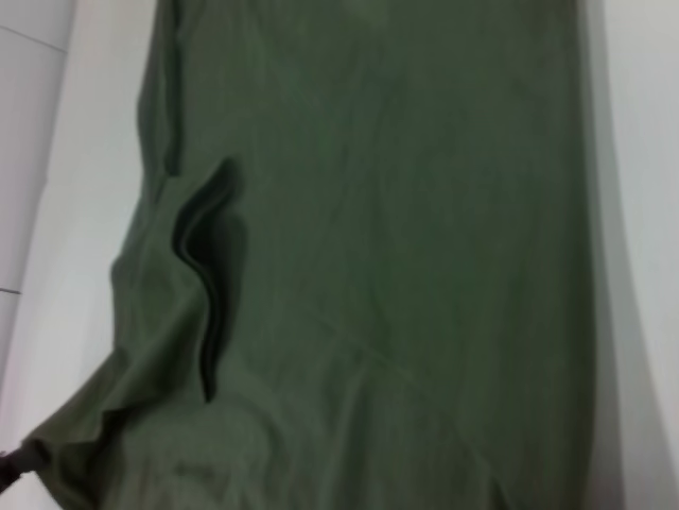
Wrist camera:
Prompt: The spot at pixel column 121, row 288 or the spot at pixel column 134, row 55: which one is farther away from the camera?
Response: the spot at pixel column 134, row 55

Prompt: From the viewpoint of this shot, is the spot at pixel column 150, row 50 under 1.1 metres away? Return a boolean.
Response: true

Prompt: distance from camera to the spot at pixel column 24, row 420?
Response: Depth: 0.716 metres.

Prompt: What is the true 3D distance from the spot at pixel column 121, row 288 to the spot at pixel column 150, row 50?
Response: The distance is about 0.235 metres.

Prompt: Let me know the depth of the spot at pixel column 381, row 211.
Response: I'd estimate 0.310 metres.

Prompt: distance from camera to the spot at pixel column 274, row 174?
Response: Roughly 0.394 metres.

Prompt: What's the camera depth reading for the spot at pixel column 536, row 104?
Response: That's 0.253 metres.

